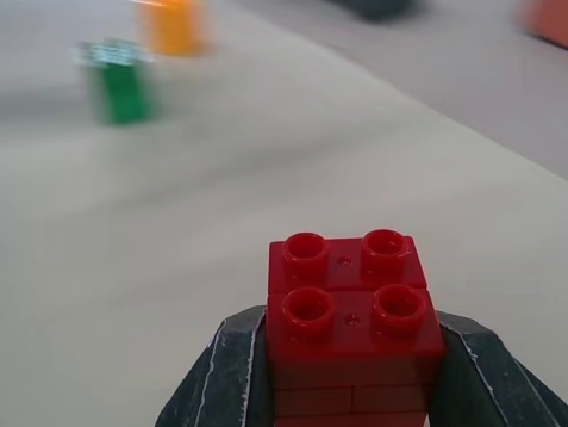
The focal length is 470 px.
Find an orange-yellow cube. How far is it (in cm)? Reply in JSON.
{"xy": [174, 20], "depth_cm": 35.1}
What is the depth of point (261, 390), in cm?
7.0
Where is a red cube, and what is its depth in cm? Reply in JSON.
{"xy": [350, 342], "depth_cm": 7.9}
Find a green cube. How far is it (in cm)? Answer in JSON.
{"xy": [120, 87], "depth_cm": 27.2}
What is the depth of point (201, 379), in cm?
6.8
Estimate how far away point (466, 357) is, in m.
0.073
